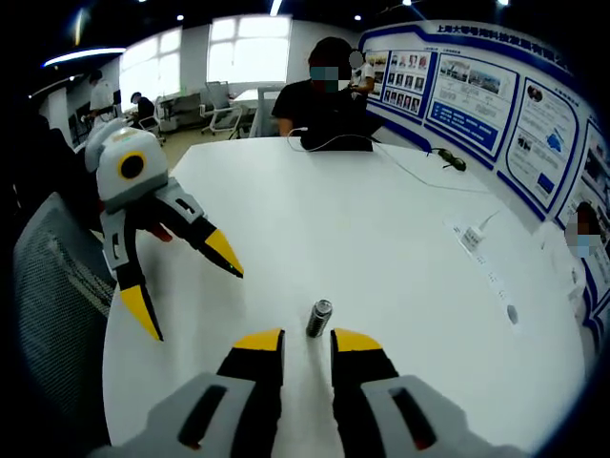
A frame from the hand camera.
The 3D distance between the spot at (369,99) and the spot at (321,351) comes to 411 centimetres.
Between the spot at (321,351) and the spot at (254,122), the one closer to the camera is the spot at (321,351).
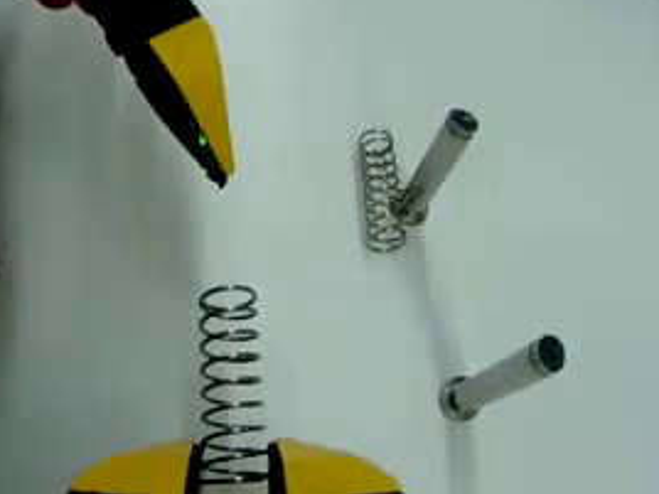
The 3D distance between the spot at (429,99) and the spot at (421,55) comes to 3 centimetres.
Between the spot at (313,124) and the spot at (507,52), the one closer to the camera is the spot at (313,124).
